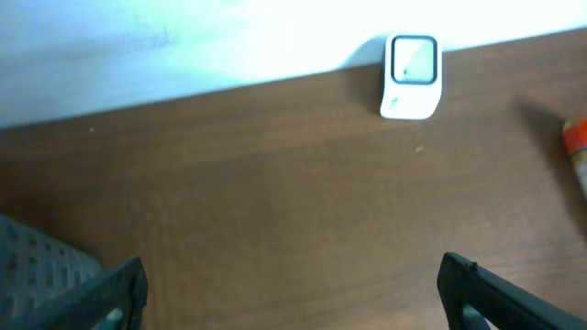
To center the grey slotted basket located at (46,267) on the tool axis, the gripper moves 24.7 cm left and 14.8 cm down.
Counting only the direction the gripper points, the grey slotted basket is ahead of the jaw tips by 14.8 cm.
